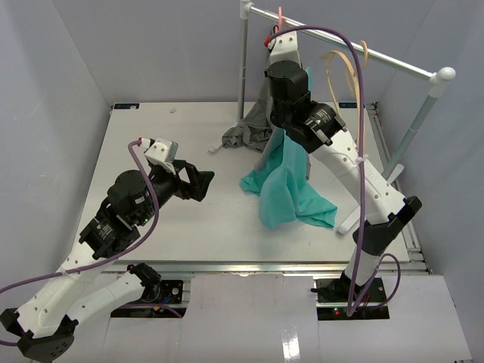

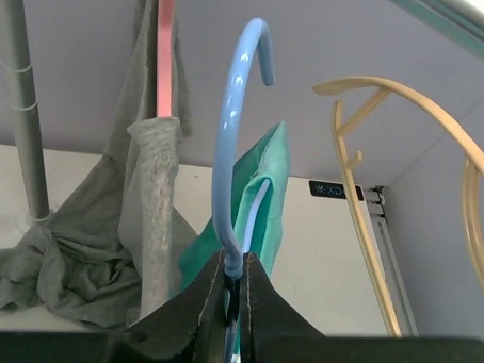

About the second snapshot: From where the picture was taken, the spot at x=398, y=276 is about 28.5 in away.
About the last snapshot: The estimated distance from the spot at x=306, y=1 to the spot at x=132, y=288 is 16.0 in.
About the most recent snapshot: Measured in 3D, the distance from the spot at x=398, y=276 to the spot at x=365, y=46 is 15.9 in.
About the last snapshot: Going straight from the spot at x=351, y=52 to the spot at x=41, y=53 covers 15.3 in.
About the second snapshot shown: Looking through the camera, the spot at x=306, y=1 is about 19.2 in away.
